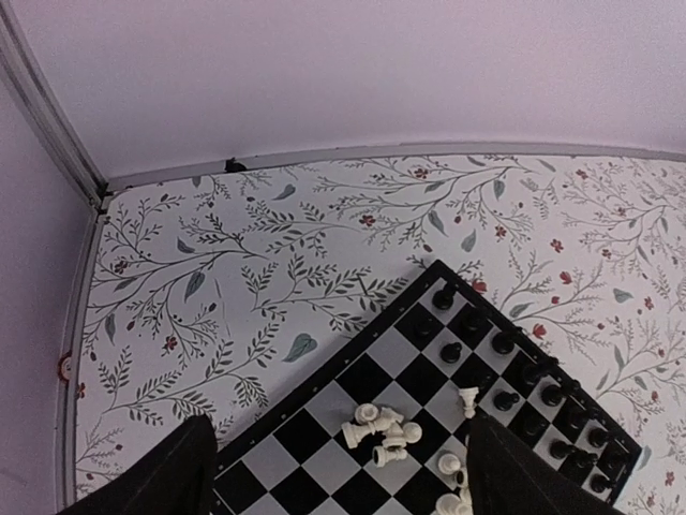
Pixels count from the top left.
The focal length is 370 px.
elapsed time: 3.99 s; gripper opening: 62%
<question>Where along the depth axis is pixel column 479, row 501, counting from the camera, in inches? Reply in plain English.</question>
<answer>Close to 3.1 inches.</answer>
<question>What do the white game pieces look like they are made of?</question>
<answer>They look like they are made of plastic.</answer>
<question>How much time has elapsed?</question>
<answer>The elapsed time is 3.99 s.</answer>
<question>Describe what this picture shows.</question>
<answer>A chessboard with black pieces lined up along one side and white pieces lying in loose piles sits on a white surface patterned with leafy branches and red flowers, with two dark gripper fingers at the bottom edge.</answer>
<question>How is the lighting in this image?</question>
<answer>The lighting is rather dim, with a slight purplish tint on the pale walls.</answer>
